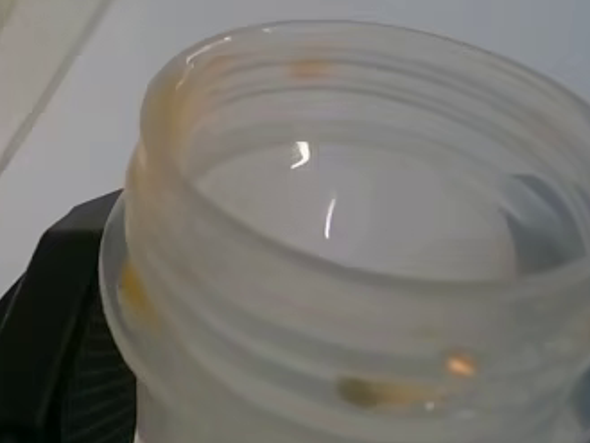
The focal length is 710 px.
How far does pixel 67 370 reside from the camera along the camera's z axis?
62mm

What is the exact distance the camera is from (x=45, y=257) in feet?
0.235

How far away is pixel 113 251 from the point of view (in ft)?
0.235

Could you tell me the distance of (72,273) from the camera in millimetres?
70

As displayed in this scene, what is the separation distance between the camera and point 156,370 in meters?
0.070
